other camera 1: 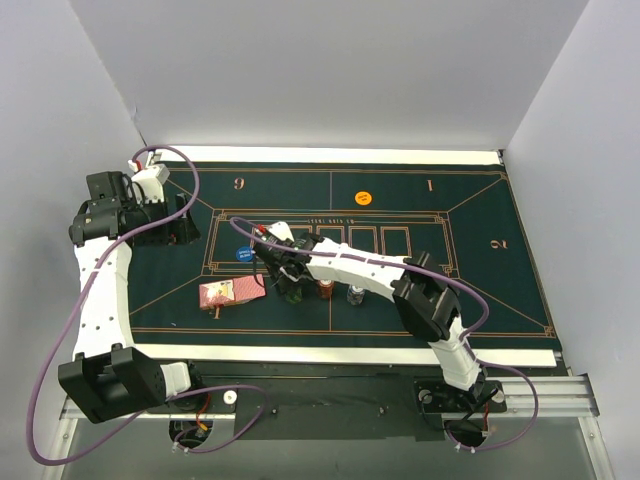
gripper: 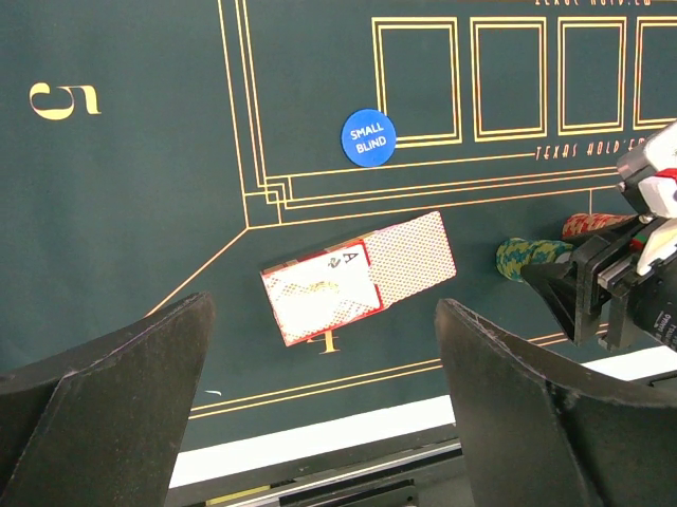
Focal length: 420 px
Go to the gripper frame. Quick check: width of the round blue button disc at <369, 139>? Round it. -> 5 cm
